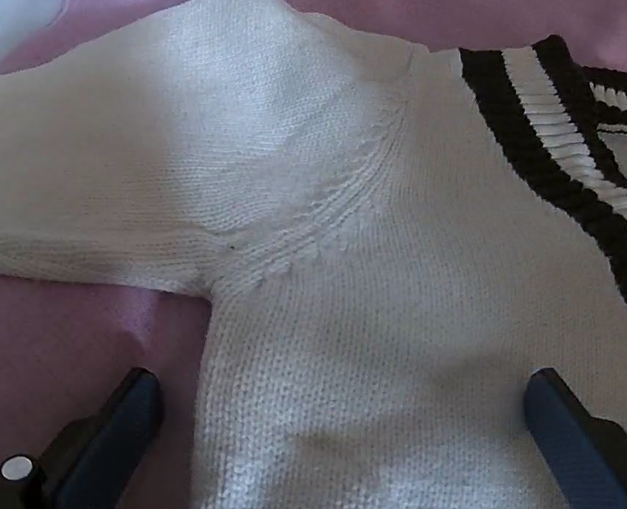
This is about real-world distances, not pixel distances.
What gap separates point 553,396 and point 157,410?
0.091 m

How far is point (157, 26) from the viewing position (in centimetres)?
17.3

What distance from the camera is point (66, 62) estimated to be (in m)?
0.172

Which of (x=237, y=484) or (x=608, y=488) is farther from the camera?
(x=237, y=484)

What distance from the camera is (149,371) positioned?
101mm

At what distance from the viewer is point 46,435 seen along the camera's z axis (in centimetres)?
9.0

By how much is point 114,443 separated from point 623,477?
99mm

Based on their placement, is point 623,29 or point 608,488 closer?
point 608,488

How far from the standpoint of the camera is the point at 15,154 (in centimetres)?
13.9

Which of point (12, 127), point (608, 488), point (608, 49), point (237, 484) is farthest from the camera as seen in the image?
point (608, 49)

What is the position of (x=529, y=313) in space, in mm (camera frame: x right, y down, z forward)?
(59, 16, 114)

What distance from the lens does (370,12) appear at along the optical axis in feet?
0.721

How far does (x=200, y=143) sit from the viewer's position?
0.143 metres

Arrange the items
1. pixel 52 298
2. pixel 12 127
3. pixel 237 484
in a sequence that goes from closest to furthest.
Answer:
pixel 237 484, pixel 52 298, pixel 12 127

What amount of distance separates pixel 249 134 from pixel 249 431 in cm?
9.6

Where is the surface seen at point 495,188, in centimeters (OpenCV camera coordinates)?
(6.2, -2.2, 14.5)

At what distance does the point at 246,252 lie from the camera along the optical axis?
0.118 m

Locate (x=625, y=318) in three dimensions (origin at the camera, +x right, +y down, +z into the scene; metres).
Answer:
(0.096, 0.020, 0.116)

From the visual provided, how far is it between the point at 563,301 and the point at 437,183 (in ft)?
0.180

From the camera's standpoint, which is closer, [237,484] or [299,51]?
[237,484]

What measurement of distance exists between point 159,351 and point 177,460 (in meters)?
0.028

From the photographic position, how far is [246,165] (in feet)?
0.458

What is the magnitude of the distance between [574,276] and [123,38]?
0.201 meters
